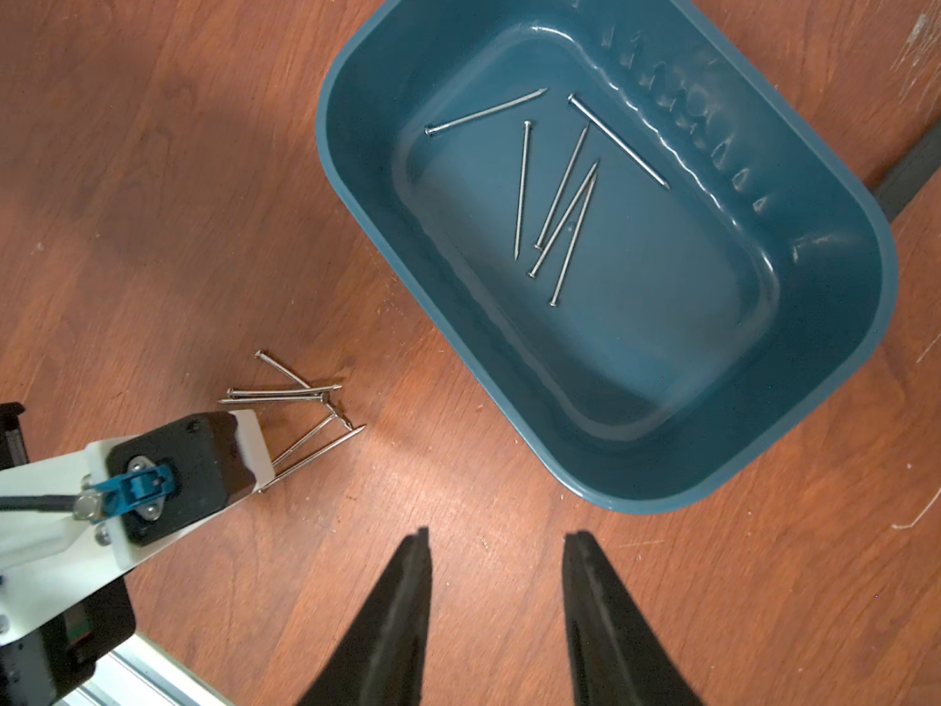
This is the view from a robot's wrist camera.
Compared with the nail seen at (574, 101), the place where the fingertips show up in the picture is lower.
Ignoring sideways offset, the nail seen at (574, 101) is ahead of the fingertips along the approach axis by 203 mm.
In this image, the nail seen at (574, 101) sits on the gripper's right.
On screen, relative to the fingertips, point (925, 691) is lower.
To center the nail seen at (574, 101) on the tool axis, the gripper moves 36 mm to the right and 82 mm up.
